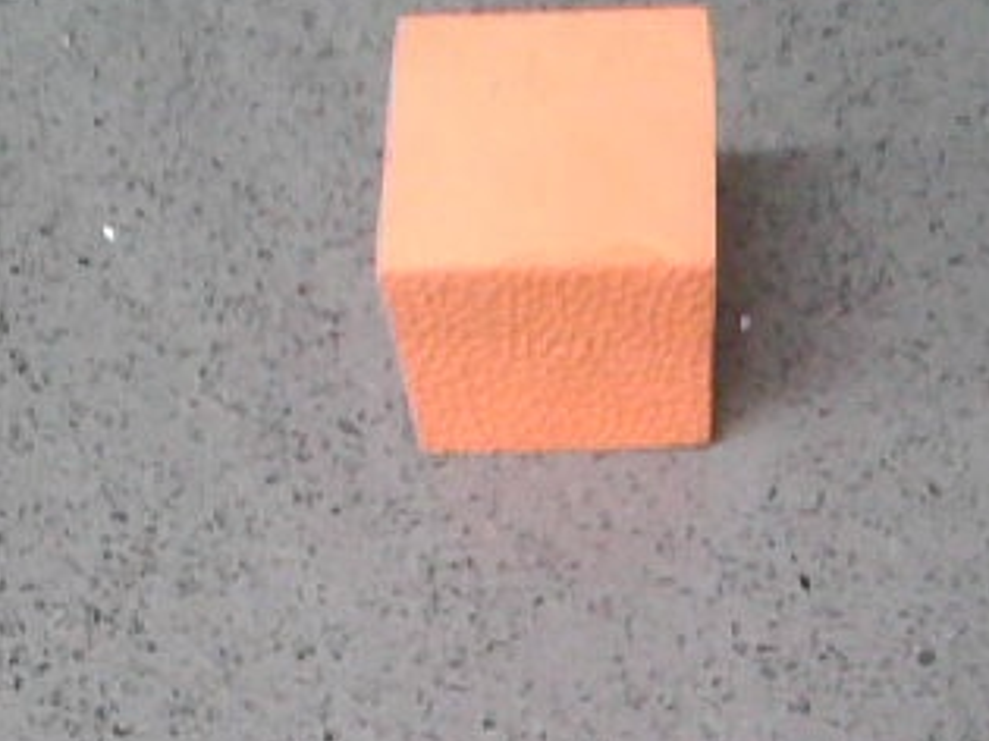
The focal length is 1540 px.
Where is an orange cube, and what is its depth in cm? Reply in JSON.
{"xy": [551, 136], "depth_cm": 28.0}
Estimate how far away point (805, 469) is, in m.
0.31
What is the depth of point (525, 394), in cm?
30.1
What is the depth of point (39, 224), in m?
0.36
